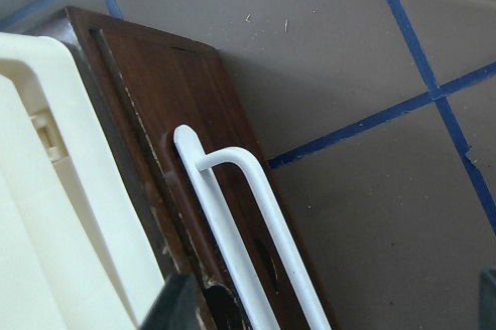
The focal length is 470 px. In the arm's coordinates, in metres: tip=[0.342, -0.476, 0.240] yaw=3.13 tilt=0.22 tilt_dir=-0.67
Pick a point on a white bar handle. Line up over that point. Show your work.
White bar handle: pixel (198, 163)
Where the gripper would land: (366, 187)
Gap right in the image ≈ -0.082 m
Gap up in the image ≈ 0.034 m
Image right, in the arm's axes = (cos(yaw), sin(yaw)) = (cos(3.13), sin(3.13)) = (-1.000, 0.012)
Image up, in the arm's axes = (-sin(yaw), cos(yaw)) = (-0.012, -1.000)
Move = gap right × image right + gap up × image up = -0.082 × (-1.000, 0.012) + 0.034 × (-0.012, -1.000) = (0.082, -0.035) m
Target = tip + move = (0.342, -0.476) + (0.082, -0.035) = (0.424, -0.511) m
Distance to move = √(0.082² + (-0.035)²) = 0.089 m
Lined up already (within 0.02 m)? 0.089 ≥ 0.02, so no
